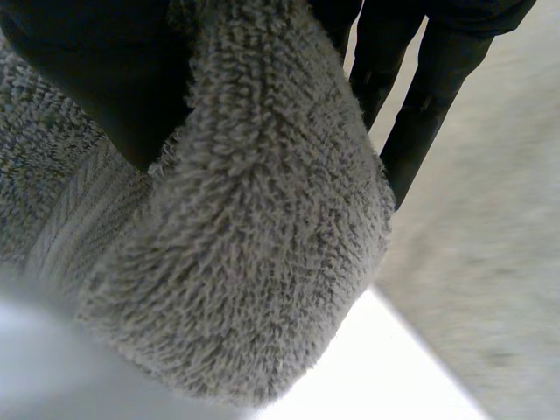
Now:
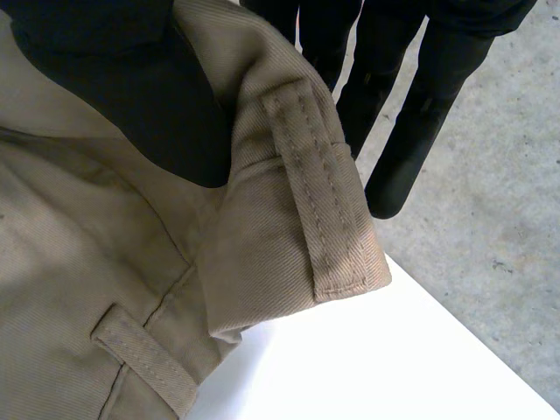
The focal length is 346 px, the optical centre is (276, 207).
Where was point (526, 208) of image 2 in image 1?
out of view
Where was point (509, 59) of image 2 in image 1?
out of view
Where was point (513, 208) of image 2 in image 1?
out of view
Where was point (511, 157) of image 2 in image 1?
out of view
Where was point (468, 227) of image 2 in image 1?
out of view
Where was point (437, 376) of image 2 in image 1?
out of view
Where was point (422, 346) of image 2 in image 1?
out of view
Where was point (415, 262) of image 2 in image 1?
out of view
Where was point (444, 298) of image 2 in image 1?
out of view
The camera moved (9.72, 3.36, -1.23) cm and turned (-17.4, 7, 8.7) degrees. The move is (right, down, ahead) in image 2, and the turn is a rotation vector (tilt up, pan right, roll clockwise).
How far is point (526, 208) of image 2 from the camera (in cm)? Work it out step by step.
Match in image 1: out of view, so can't triangulate
Depth ≈ 49.1 cm
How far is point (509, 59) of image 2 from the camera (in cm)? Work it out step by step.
Match in image 1: out of view, so can't triangulate
Depth ≈ 47.3 cm
